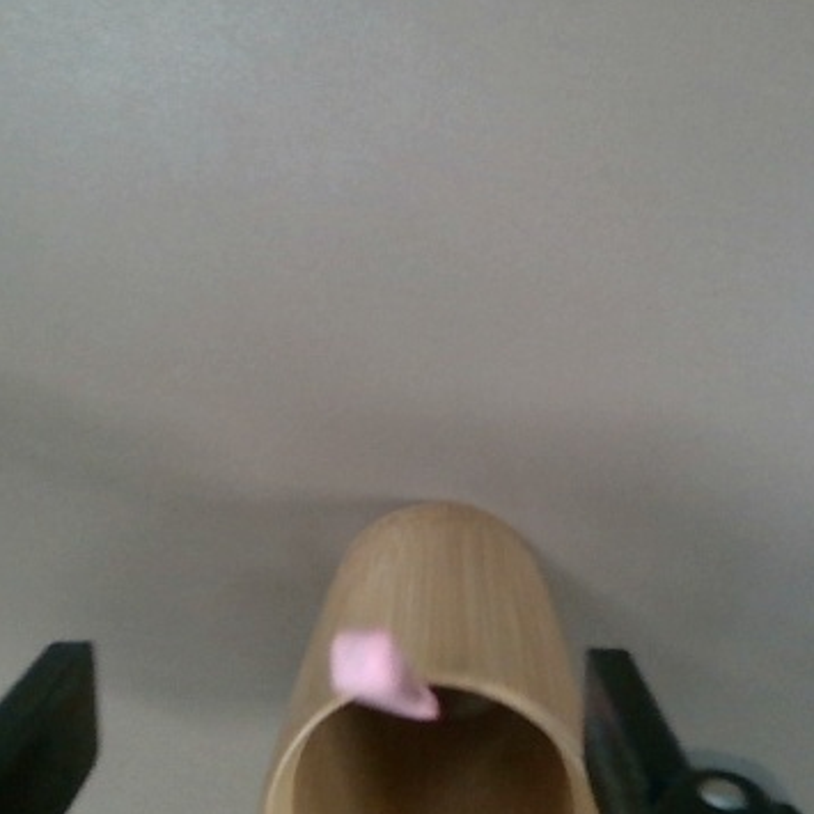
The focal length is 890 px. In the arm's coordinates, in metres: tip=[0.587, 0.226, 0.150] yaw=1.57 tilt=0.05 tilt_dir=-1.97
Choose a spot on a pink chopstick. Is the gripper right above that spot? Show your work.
Pink chopstick: pixel (386, 670)
Going straight down, the gripper lands at: (391, 475)
Error right in the image ≈ 0.005 m
Error up in the image ≈ -0.014 m
Image right, in the arm's axes = (cos(yaw), sin(yaw)) = (cos(1.57), sin(1.57)) = (0.001, 1.000)
Image up, in the arm's axes = (-sin(yaw), cos(yaw)) = (-1.000, 0.001)
Move = error right × image right + error up × image up = 0.005 × (0.001, 1.000) + (-0.014) × (-1.000, 0.001) = (0.014, 0.005) m
Target = tip + move = (0.587, 0.226) + (0.014, 0.005) = (0.601, 0.231) m
Length of the move = √(0.014² + 0.005²) = 0.015 m
Lined up (within 0.02 m)? 0.015 < 0.02, so yes
